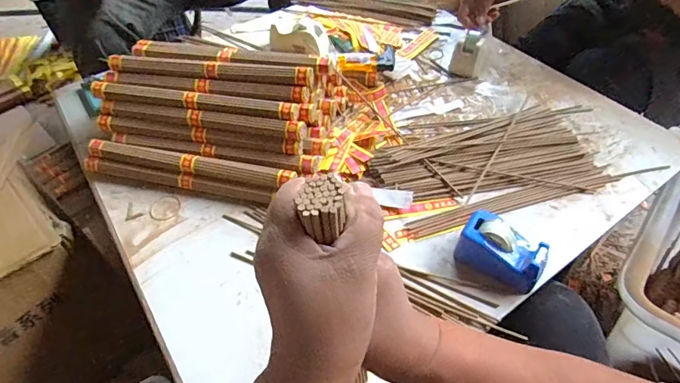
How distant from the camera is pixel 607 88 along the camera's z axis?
0.94 metres

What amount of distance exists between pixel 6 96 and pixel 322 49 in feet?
3.99

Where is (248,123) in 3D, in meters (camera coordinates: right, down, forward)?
(-0.131, -0.097, 0.611)

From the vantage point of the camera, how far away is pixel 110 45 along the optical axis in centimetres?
94.2

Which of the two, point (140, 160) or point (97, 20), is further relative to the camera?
point (97, 20)

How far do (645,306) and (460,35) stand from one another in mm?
585

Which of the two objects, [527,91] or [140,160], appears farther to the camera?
[527,91]

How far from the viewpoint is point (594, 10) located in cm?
89.6

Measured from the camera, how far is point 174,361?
46.8 cm

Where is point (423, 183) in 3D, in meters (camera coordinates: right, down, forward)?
(0.119, -0.011, 0.609)

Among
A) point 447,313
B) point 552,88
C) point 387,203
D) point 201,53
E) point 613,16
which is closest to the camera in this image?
point 447,313

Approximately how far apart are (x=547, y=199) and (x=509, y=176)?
0.193ft

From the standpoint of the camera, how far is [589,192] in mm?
594

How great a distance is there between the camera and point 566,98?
741 mm

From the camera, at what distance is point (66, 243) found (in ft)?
2.12

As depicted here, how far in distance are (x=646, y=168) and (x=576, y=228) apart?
0.547 feet

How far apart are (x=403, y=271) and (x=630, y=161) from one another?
395 mm

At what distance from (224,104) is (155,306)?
0.937ft

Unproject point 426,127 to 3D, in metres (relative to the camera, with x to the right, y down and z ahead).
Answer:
(0.143, -0.105, 0.704)

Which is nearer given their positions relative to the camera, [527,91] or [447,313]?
[447,313]

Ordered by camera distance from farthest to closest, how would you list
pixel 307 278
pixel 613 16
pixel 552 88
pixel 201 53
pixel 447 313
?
pixel 613 16
pixel 552 88
pixel 201 53
pixel 447 313
pixel 307 278

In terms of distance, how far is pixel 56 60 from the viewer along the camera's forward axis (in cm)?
149.6

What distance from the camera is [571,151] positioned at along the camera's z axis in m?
0.65
